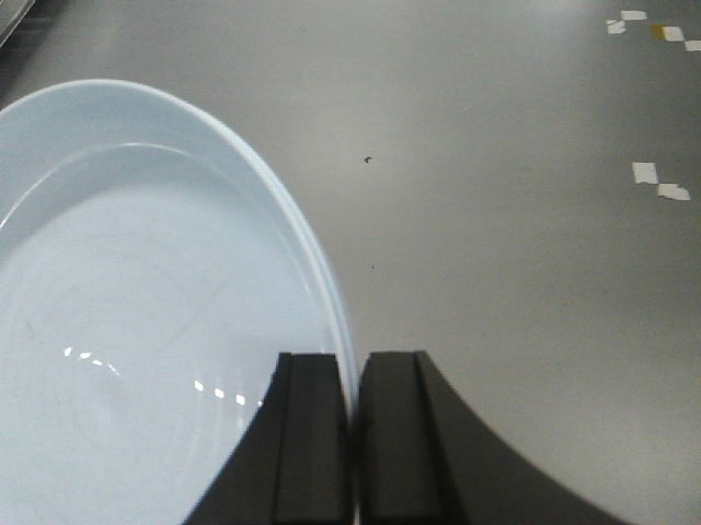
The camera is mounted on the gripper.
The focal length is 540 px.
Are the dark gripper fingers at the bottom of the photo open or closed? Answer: They look nearly closed, with the rim of the pale round object between them.
Does the plates located at x=133, y=329 sit beyond the 30 cm mark from the camera? Yes or no? Answer: No.
Is point x=539, y=230 or is point x=67, y=399 the farther one from the camera? Answer: Point x=539, y=230.
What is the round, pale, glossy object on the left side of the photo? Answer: It looks like a plate or shallow dish.
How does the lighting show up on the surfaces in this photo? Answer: Overhead light leaves small bright reflections on the glossy surface at the left and a soft sheen on the grey surface.
